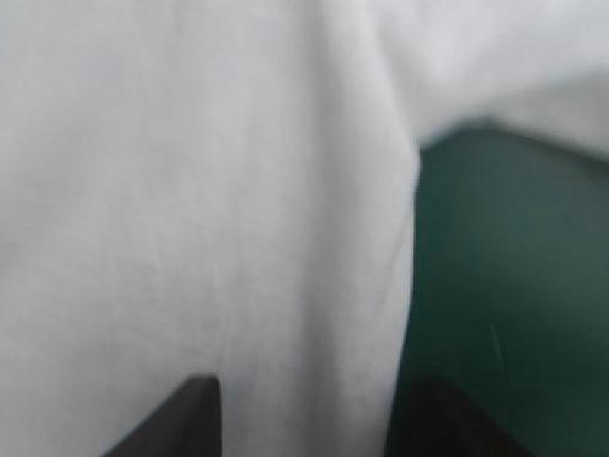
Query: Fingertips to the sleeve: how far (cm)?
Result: around 8.4 cm
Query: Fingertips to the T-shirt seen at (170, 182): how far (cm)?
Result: around 5.7 cm
